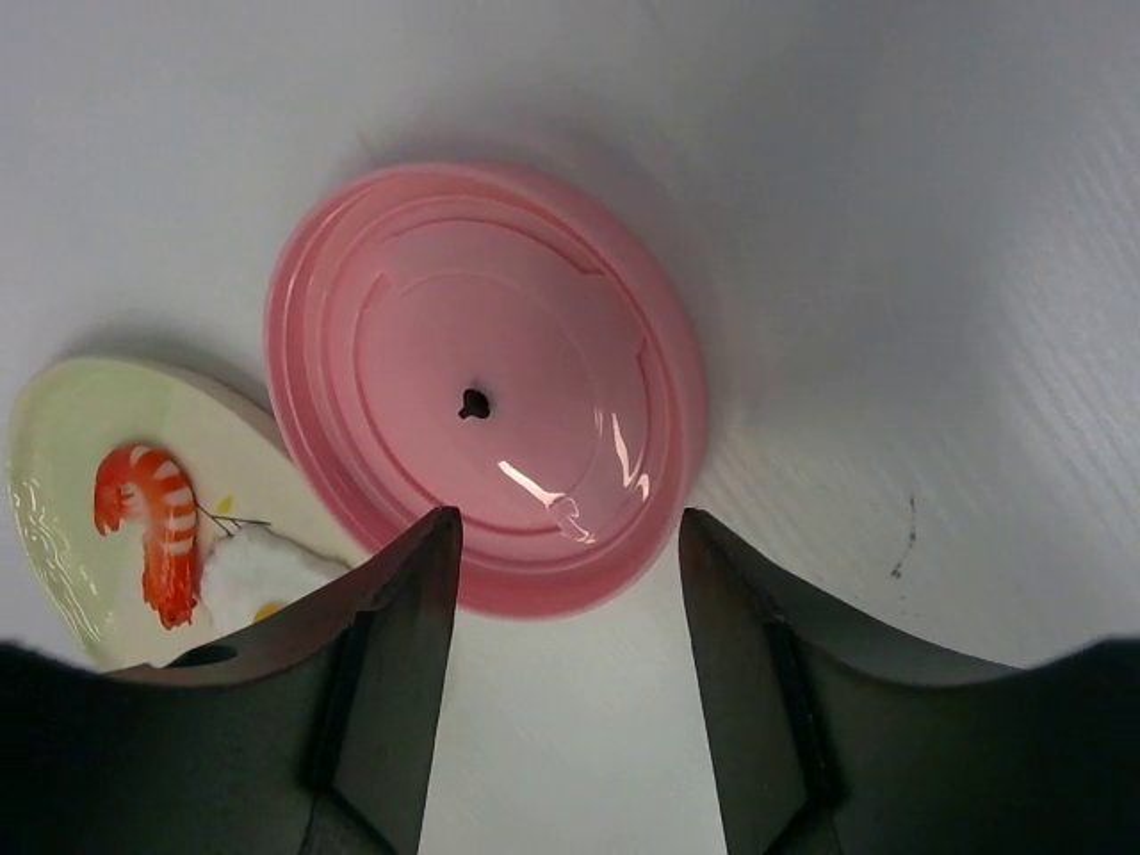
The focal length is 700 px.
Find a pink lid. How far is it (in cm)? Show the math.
Location: (481, 348)
Edges: (280, 258), (684, 493)
Size in pixels = √((684 − 280)² + (493 − 258)²) = 467 px
True size ≈ 12.3 cm
Distance = focal length × true size ÷ size in pixels = 700 × 12.3 ÷ 467 = 18.4 cm
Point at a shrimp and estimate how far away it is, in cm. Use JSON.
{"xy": [145, 488], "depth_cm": 24.7}
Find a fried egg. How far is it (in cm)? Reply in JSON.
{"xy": [255, 570], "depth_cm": 25.0}
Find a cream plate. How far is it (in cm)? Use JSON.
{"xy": [84, 408], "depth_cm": 25.8}
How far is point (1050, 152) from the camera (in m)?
0.125
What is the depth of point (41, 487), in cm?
29.2
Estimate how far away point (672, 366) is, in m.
0.163
